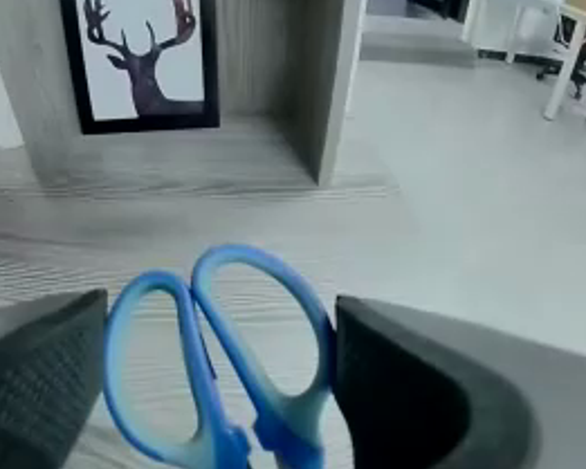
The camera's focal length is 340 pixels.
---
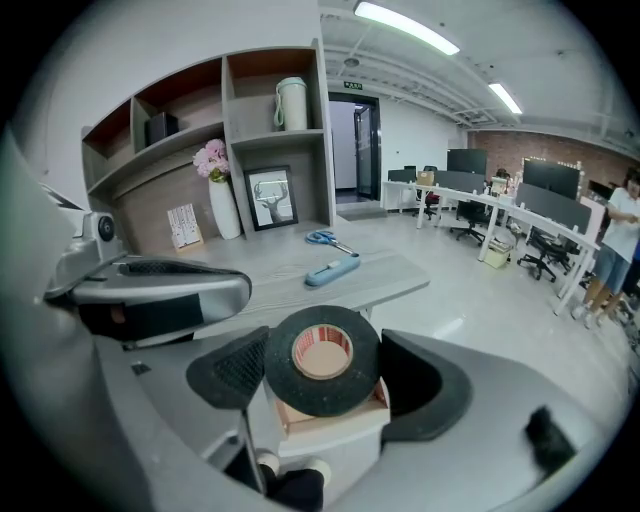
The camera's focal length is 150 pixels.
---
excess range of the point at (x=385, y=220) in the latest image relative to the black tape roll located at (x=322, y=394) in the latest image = 9.3 feet.
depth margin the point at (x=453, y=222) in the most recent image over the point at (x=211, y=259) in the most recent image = 7.5 feet.
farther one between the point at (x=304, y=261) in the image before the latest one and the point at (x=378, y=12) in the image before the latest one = The point at (x=378, y=12) in the image before the latest one.
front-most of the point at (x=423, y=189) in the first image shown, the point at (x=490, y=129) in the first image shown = The point at (x=423, y=189) in the first image shown.
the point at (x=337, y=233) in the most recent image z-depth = 1.3 feet.
